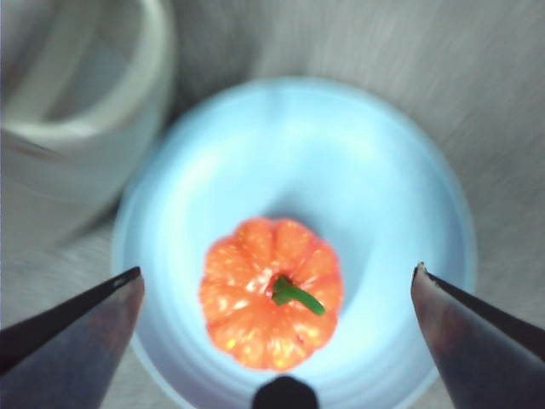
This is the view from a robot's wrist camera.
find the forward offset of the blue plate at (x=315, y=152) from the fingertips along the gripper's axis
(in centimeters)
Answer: 12.9 centimeters
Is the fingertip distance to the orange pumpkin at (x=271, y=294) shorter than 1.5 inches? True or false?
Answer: False
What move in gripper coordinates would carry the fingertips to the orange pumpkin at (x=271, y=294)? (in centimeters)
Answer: 0.4 centimeters left / 3.6 centimeters down / 4.2 centimeters forward
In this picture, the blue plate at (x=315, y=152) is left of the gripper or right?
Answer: Right
